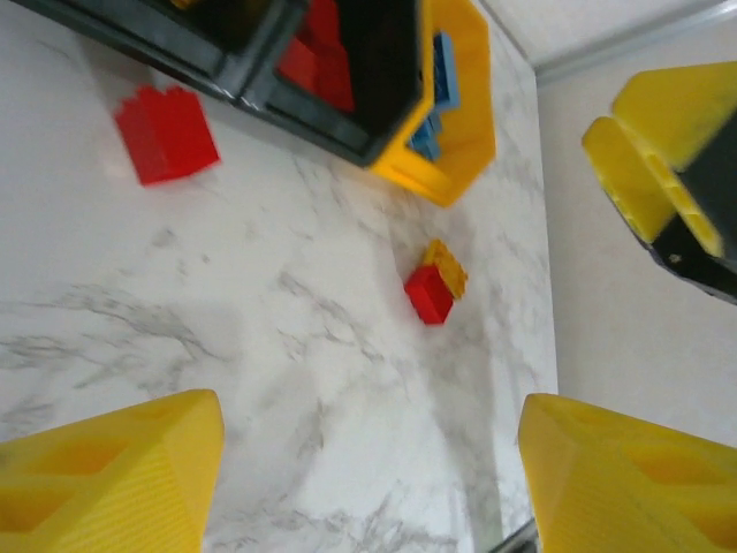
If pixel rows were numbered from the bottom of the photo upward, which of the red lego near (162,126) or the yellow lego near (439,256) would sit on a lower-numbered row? the yellow lego
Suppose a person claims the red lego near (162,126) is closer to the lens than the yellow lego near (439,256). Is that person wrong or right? right
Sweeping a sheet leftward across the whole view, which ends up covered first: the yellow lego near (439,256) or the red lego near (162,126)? the yellow lego
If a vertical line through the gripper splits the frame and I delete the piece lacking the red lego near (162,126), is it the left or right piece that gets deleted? right
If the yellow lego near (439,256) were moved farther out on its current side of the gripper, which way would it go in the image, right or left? right
